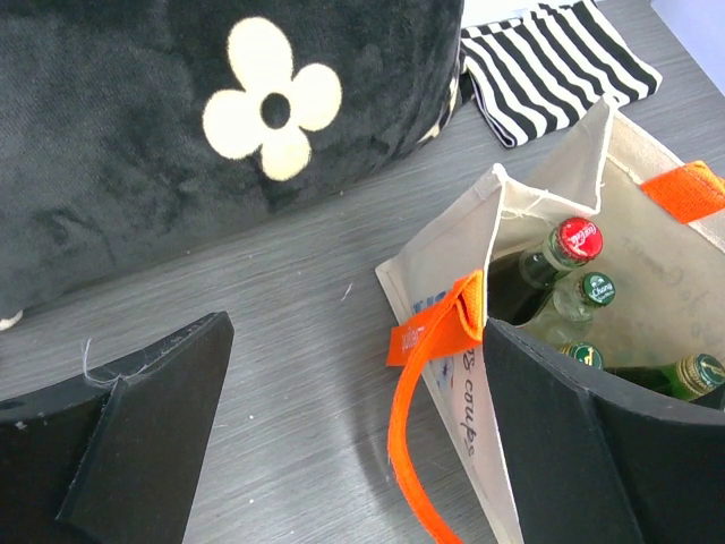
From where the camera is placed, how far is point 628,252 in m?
0.351

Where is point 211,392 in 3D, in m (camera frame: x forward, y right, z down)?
(0.133, -0.045, 0.036)

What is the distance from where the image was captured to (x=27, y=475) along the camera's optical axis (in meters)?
0.060

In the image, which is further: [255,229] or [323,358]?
[255,229]

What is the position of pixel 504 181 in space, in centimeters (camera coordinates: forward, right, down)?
(25.1, 8.0, -5.2)

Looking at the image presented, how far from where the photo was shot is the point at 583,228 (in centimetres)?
25.6

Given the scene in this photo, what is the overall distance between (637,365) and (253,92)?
38.7 centimetres

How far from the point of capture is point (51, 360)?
41.8 cm

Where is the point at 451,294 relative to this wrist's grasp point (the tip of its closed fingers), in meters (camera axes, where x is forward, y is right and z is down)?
(0.116, 0.055, -0.005)

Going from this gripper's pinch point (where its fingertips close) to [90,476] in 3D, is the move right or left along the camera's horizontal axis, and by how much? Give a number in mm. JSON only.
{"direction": "left", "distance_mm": 43}

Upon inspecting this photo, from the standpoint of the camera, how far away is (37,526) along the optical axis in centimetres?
6.6

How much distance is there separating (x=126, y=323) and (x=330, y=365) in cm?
20.8

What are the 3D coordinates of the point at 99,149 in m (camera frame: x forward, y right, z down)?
(0.284, -0.170, -0.081)

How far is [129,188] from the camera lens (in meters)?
0.309

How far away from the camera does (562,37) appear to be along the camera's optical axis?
2.185ft

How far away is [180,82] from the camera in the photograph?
28.3 centimetres

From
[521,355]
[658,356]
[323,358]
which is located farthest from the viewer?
[323,358]

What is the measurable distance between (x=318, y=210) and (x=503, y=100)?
0.304 metres

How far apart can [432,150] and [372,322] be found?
0.242 m

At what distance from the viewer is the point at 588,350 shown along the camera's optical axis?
11.49 inches

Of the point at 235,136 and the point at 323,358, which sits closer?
the point at 235,136

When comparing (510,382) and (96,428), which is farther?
(510,382)

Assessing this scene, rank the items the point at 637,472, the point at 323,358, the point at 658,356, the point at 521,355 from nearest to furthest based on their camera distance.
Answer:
the point at 637,472 < the point at 521,355 < the point at 658,356 < the point at 323,358

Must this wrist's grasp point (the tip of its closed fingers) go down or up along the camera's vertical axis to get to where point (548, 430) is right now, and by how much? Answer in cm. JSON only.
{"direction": "down", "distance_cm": 1.8}

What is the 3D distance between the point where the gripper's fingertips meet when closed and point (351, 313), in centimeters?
32.7

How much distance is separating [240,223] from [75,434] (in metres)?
0.345
